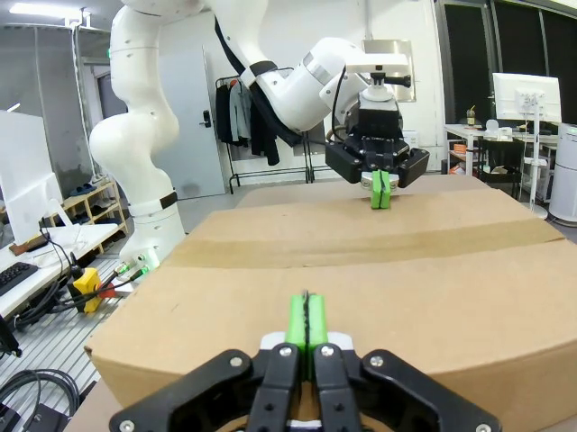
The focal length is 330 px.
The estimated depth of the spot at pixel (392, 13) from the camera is 11 ft.
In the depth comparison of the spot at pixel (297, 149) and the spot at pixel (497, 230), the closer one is the spot at pixel (497, 230).
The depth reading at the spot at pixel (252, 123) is 13 ft.
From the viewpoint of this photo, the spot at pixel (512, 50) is 10 ft away.
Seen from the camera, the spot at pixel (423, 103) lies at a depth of 12 ft.
